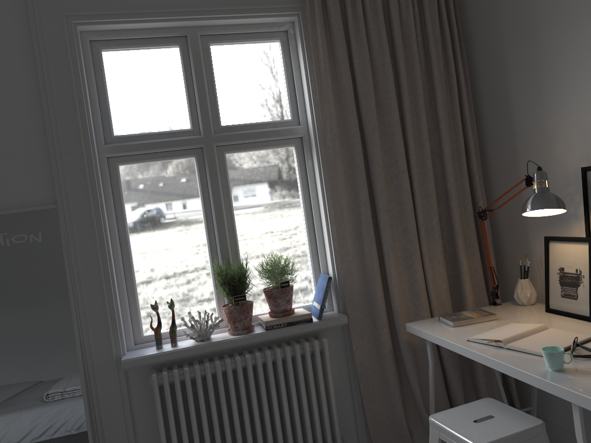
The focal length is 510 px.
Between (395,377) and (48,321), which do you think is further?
(395,377)

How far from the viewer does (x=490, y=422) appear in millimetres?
1837

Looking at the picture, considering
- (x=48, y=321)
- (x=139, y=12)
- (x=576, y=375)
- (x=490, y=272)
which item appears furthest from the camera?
(x=490, y=272)

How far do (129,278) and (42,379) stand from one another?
56 centimetres

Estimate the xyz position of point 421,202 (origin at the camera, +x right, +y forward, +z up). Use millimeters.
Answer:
(645, 2619, 90)

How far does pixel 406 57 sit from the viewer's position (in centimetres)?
266

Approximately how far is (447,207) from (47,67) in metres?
2.04

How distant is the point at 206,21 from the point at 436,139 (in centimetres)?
131

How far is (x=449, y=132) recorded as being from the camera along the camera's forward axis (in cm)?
267

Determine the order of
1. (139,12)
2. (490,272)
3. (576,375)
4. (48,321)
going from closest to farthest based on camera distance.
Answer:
(576,375)
(48,321)
(139,12)
(490,272)

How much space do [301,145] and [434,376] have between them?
4.47 feet

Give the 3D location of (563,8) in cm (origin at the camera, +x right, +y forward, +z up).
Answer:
(110, 211, 87)

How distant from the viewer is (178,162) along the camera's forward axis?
8.38ft

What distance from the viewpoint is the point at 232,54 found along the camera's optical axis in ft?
8.62

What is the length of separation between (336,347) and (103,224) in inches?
50.8

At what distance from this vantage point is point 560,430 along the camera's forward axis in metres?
2.48

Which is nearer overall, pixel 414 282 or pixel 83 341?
pixel 83 341

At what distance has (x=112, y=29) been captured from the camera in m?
2.42

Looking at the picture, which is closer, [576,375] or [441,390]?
[576,375]

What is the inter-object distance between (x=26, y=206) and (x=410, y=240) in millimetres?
1806

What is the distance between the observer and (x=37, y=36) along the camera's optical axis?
2265 mm

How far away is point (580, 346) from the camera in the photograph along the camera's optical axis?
174cm

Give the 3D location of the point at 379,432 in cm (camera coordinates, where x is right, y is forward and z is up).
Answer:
(43, 260, -108)
